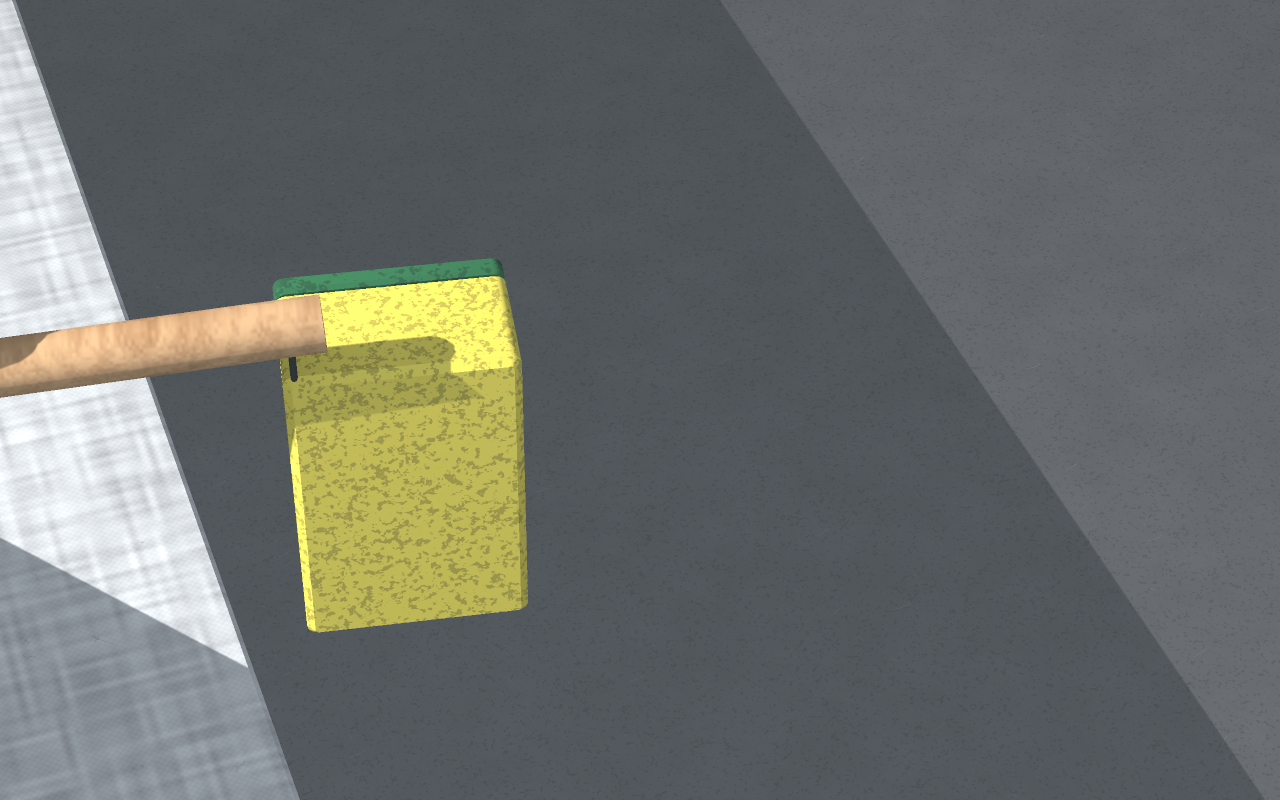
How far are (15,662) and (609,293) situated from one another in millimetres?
1355

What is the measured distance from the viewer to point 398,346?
671 mm

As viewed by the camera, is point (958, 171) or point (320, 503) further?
point (958, 171)

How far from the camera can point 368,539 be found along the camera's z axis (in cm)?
69.9

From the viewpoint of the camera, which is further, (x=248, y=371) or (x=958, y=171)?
(x=958, y=171)

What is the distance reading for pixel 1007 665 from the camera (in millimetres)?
2102

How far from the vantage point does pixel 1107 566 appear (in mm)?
2178

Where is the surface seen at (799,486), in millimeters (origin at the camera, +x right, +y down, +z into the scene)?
(127, 69, 2244)

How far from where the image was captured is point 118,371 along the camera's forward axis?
2.113 ft

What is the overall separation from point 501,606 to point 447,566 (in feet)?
0.07

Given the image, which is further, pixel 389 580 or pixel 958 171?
pixel 958 171

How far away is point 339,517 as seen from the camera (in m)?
0.69

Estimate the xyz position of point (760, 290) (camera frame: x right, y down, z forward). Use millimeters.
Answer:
(103, -94, 2423)

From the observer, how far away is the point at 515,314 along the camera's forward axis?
2.40 metres

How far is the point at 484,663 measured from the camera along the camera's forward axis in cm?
210.2

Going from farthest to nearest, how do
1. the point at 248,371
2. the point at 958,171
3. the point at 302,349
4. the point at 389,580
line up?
the point at 958,171 > the point at 248,371 > the point at 389,580 > the point at 302,349

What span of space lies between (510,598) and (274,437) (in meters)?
1.59

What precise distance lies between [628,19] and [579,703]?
0.88m

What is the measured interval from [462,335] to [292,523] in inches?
61.37

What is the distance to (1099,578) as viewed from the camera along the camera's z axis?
7.116 ft

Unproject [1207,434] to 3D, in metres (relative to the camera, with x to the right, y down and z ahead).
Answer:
(0.460, 0.028, 2.289)

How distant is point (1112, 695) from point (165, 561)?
109.6 centimetres

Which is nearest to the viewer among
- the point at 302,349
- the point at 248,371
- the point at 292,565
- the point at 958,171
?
the point at 302,349
